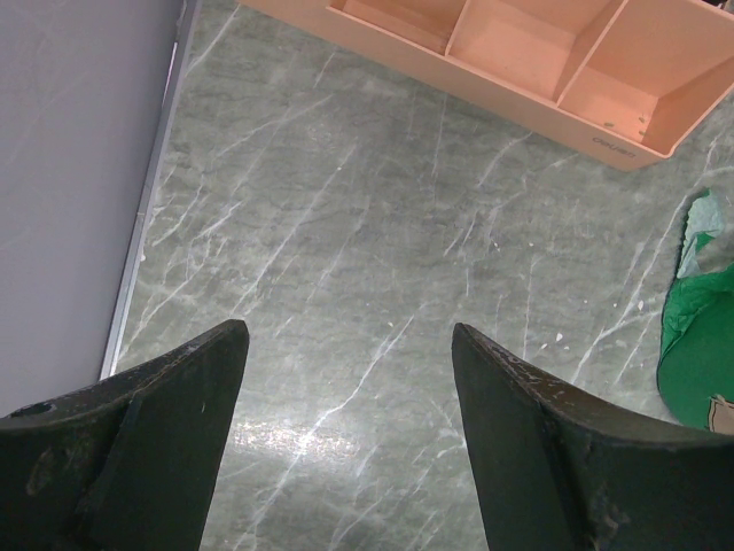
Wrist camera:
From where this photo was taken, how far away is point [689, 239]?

From the lens, point [689, 239] is about 33.3 centimeters away.

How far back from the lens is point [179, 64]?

Measured from the camera, point [179, 64] is 32.6 centimeters away.

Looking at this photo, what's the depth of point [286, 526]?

Point [286, 526] has a depth from the camera of 32.6 centimeters.

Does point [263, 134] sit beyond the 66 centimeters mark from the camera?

no

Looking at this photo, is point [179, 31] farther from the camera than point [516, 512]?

yes

